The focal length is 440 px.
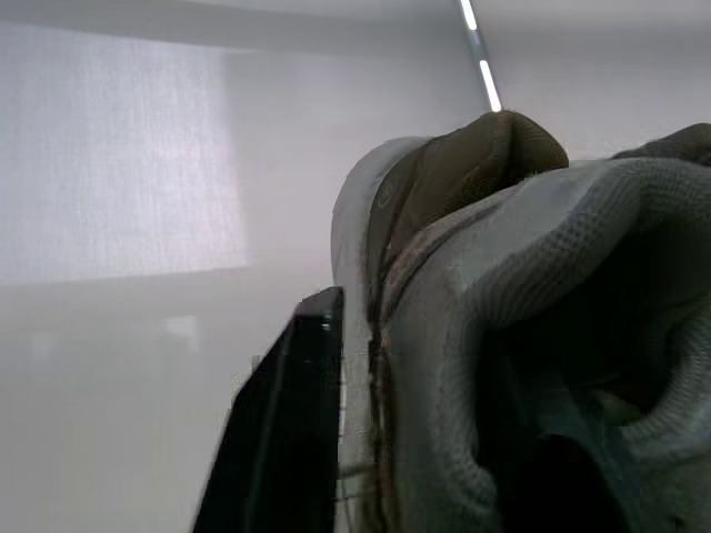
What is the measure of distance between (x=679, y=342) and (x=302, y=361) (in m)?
0.061

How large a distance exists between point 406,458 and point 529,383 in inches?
0.91

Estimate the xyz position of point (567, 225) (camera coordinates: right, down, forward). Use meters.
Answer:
(0.030, -0.006, 0.061)

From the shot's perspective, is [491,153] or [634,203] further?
[491,153]

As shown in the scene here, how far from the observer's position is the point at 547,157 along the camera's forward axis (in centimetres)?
9.9

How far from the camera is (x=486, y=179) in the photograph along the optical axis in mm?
97

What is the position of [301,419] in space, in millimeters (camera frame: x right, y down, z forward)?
(-8, 22, 63)

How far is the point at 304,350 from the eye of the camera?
0.071 m

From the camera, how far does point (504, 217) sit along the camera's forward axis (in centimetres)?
7.1

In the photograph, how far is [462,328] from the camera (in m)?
0.062

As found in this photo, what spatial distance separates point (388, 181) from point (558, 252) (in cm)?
6.9

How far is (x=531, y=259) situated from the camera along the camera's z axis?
0.202 ft

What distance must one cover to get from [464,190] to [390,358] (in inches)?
1.67

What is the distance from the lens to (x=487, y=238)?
0.069 metres

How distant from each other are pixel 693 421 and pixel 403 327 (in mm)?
45

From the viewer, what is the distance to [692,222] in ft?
0.218

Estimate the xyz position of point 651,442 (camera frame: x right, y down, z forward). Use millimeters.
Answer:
(46, 27, 67)

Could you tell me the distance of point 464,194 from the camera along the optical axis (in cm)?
9.8

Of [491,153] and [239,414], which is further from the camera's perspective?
[491,153]
